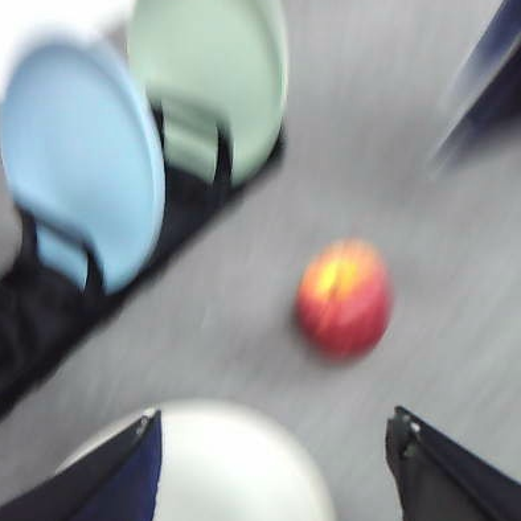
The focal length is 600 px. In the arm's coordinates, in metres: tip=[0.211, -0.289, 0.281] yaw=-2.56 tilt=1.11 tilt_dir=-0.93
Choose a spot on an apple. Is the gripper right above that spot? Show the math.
Apple: at (344, 298)
Spot straight below the gripper: below the image
Offset right in the image ≈ 0.025 m
Offset up in the image ≈ 0.223 m
Image right, in the arm's axes = (cos(yaw), sin(yaw)) = (cos(-2.56), sin(-2.56)) = (-0.836, -0.549)
Image up, in the arm's axes = (-sin(yaw), cos(yaw)) = (0.549, -0.836)
Move = offset right × image right + offset up × image up = 0.025 × (-0.836, -0.549) + 0.223 × (0.549, -0.836) = (0.102, -0.200) m
Target = tip + move = (0.211, -0.289) + (0.102, -0.200) = (0.313, -0.489) m
Length of the move = √(0.102² + (-0.200)²) = 0.225 m
Lined up (within 0.02 m)? 0.225 ≥ 0.02, so no
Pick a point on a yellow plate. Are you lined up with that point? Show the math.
Yellow plate: at (241, 519)
Spot straight below the gripper: below the image
Offset right in the image ≈ -0.057 m
Offset up in the image ≈ 0.100 m
Image right, in the arm's axes = (cos(yaw), sin(yaw)) = (cos(-2.56), sin(-2.56)) = (-0.836, -0.549)
Image up, in the arm's axes = (-sin(yaw), cos(yaw)) = (0.549, -0.836)
Move = offset right × image right + offset up × image up = -0.057 × (-0.836, -0.549) + 0.100 × (0.549, -0.836) = (0.103, -0.052) m
Target = tip + move = (0.211, -0.289) + (0.103, -0.052) = (0.314, -0.341) m
Length of the move = √(0.103² + (-0.052)²) = 0.115 m
Lined up (within 0.02 m)? 0.115 ≥ 0.02, so no
